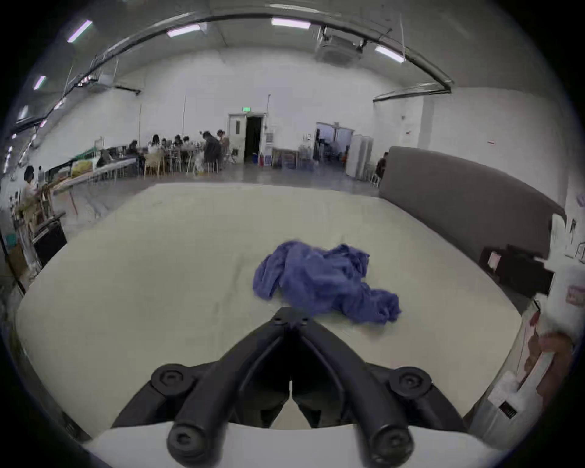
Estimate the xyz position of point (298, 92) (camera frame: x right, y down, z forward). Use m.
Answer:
(0.232, -5.689, 5.373)

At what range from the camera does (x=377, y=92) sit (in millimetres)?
5472

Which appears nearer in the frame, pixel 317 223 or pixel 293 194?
pixel 317 223

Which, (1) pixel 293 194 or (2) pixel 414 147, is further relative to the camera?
(2) pixel 414 147

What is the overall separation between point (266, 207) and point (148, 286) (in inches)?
24.49

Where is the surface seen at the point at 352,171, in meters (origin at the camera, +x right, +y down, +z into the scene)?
(2.458, -2.603, 6.599)

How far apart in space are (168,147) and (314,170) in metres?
5.271

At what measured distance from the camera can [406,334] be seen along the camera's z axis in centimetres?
28.4

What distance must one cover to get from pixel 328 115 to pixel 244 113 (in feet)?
11.148

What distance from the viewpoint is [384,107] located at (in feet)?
19.185

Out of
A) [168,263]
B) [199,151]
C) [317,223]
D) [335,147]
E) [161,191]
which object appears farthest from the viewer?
[335,147]

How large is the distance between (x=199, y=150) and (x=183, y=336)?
5158 mm

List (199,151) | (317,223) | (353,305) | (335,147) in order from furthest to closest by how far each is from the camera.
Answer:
(335,147) > (199,151) > (317,223) > (353,305)

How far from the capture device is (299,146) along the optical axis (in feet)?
21.437

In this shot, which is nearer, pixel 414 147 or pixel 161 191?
pixel 161 191

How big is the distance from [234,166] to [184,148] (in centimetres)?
219.1

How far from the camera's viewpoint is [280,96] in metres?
5.389

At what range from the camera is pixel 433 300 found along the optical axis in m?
0.371

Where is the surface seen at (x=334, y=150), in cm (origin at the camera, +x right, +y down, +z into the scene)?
(190.5, -387.2, 715.6)

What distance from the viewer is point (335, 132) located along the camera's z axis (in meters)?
6.701

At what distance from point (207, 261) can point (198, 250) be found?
0.064 m

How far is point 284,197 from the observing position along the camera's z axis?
1017mm

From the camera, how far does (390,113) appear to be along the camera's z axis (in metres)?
5.993
